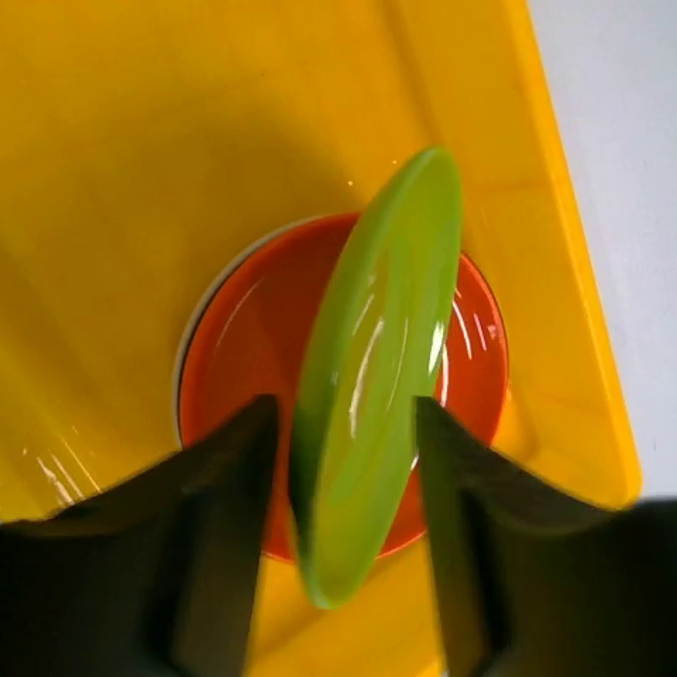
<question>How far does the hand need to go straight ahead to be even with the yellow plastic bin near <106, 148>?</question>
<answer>10.8 centimetres</answer>
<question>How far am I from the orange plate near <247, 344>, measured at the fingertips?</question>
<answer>6.7 centimetres</answer>
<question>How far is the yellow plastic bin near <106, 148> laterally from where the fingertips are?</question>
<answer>left: 9.3 centimetres</answer>
